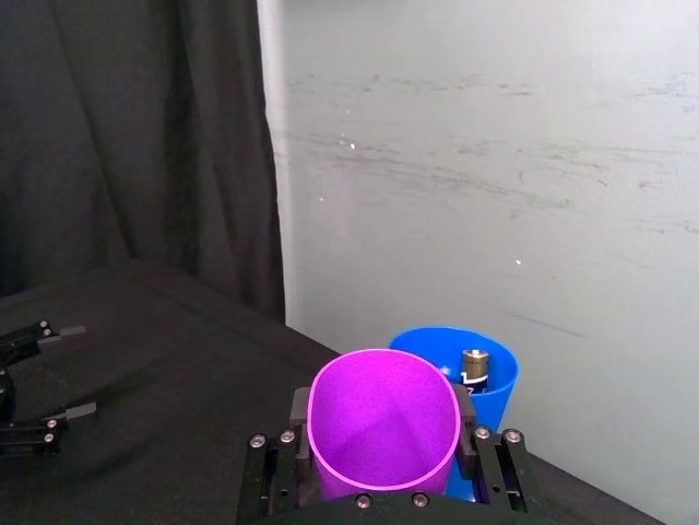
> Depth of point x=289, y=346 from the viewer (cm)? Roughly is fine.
approx. 54 centimetres
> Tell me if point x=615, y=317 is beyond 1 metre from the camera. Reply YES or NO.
NO
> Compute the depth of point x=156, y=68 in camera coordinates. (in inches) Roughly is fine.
approx. 28 inches
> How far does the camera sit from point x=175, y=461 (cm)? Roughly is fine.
approx. 38 centimetres
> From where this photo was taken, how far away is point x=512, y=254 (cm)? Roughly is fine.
approx. 65 centimetres
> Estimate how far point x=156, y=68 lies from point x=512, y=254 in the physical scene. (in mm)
approx. 650 millimetres
